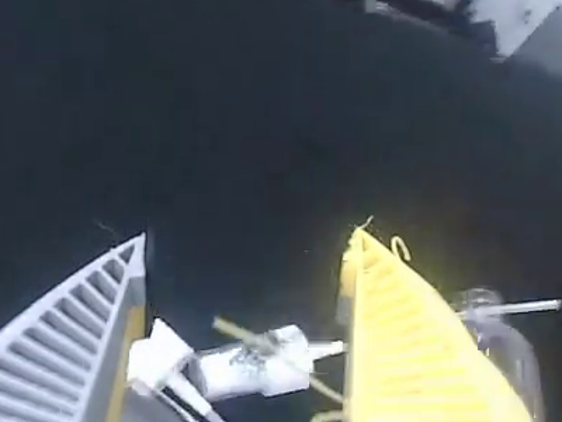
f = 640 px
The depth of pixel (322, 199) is thirty-two centimetres.
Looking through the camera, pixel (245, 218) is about twenty-nine centimetres away.
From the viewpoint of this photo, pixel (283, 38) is thirty-nine centimetres away.
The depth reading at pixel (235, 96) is thirty-four centimetres.
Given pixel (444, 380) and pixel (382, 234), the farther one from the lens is pixel (382, 234).
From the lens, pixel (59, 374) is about nine centimetres away.
